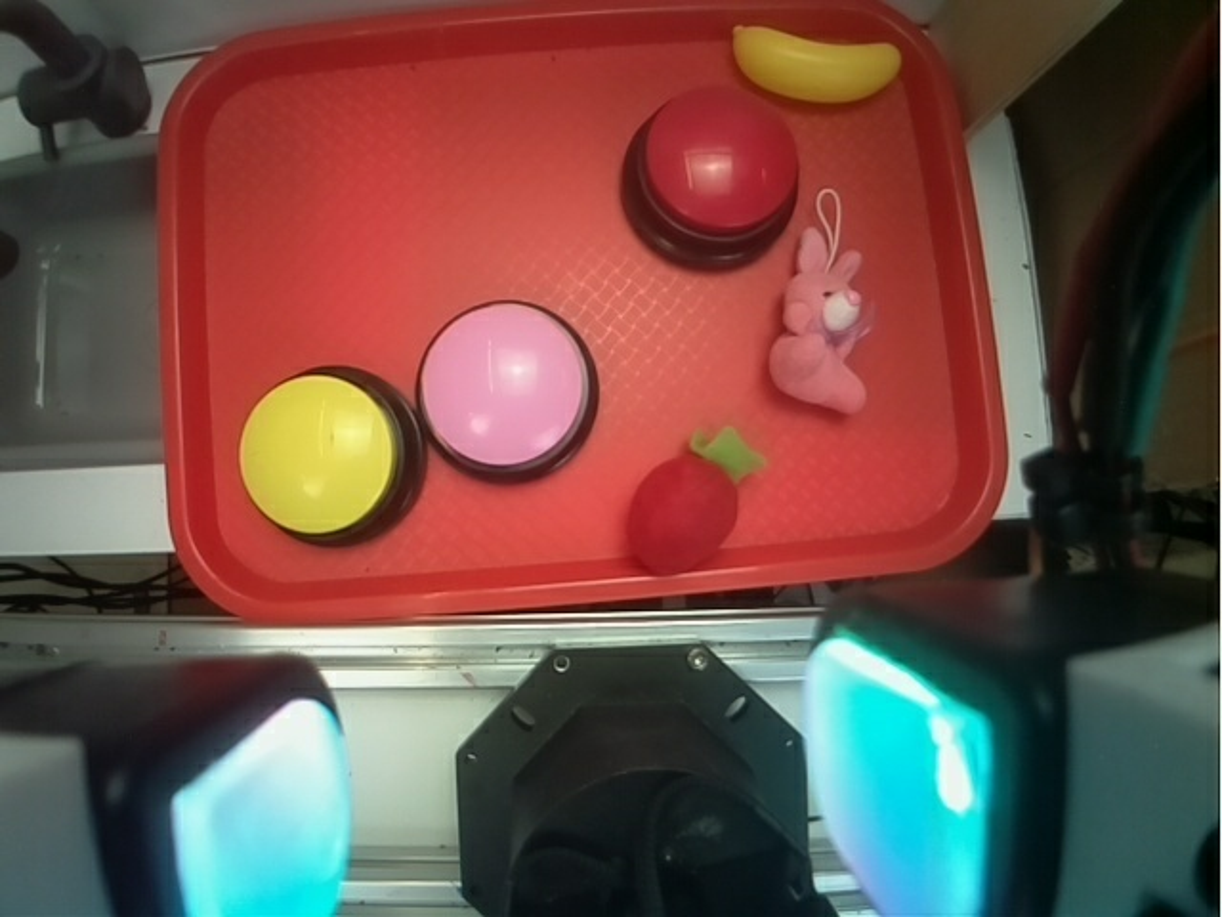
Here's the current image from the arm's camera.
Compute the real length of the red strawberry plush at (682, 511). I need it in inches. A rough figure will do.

Approx. 3 in

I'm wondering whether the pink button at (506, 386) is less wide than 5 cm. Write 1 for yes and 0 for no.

0

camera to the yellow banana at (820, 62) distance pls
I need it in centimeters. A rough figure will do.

Approx. 31 cm

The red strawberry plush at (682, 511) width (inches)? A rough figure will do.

Approx. 2 in

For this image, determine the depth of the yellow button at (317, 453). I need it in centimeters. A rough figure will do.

Approx. 29 cm

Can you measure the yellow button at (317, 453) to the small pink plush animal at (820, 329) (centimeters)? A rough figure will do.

Approx. 24 cm

